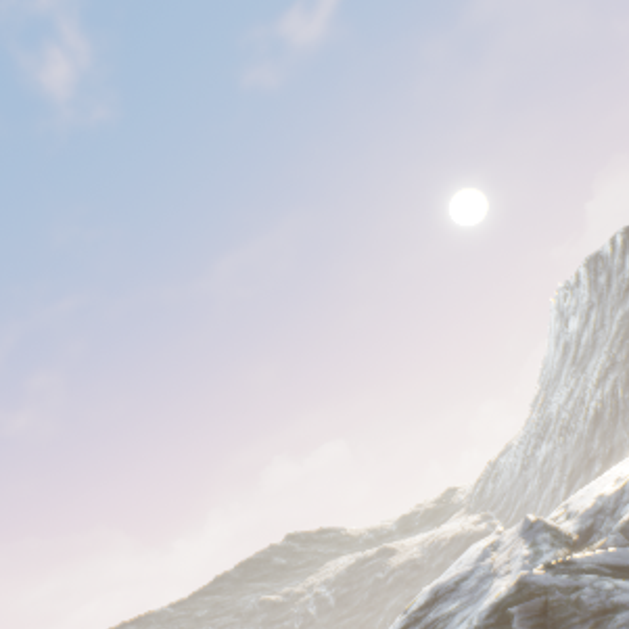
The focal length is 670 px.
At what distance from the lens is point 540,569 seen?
26337 millimetres

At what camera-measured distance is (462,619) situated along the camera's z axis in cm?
3005

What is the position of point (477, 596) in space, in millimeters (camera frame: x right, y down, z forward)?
(7370, 13369, 30924)

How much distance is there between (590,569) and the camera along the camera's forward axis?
25631mm

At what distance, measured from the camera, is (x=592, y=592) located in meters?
24.2

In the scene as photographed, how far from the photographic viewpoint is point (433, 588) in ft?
112

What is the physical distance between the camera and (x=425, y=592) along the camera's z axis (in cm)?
3546

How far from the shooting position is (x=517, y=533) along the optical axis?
33.6 meters

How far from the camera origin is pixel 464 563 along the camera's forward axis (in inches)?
1382

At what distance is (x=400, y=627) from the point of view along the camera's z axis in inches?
1342
